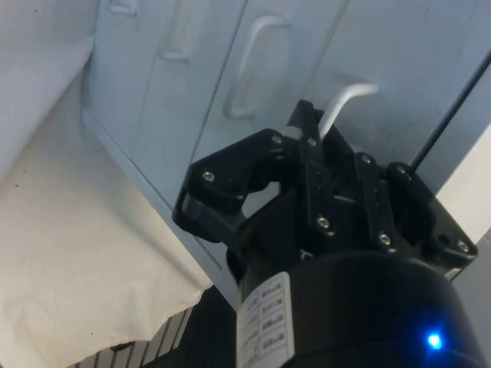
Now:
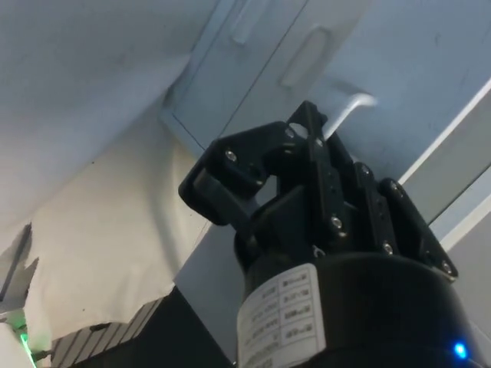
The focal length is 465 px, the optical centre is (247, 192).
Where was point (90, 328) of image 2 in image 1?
[111, 349]
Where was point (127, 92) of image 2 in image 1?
[14, 98]
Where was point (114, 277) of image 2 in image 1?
[115, 298]
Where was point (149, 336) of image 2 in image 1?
[189, 346]
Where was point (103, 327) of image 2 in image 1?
[128, 346]
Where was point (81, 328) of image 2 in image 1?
[98, 351]
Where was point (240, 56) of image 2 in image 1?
[135, 28]
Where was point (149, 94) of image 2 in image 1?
[45, 96]
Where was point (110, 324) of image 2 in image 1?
[135, 342]
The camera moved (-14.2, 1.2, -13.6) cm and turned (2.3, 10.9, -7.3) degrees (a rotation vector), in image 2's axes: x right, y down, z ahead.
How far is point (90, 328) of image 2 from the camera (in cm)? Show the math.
Match in image 1: (111, 349)
Lens distortion: small
With the camera's turn undone = (111, 349) rotated by (-2.3, -10.9, 7.3) degrees = (-18, 358)
Shift in x = -18 - 90 = -108 px
Pixels from centre = -18 - 247 = -265 px
Depth = (focal length · move right - pixels from centre · move ahead) / shift = (465 · (-14.2) - (-265) · (-13.6)) / (-108) = (-6603 - 3604) / (-108) = -10207 / (-108) = 94.5 cm
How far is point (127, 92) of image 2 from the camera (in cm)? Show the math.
Match in image 1: (14, 98)
Lens distortion: small
With the camera's turn undone = (14, 98) rotated by (-2.3, -10.9, 7.3) degrees = (-92, 69)
Shift in x = -92 - 127 = -219 px
Pixels from centre = -92 - 247 = -339 px
Depth = (focal length · move right - pixels from centre · move ahead) / shift = (465 · (-14.2) - (-339) · (-13.6)) / (-219) = (-6603 - 4610.4) / (-219) = -11213.4 / (-219) = 51.2 cm
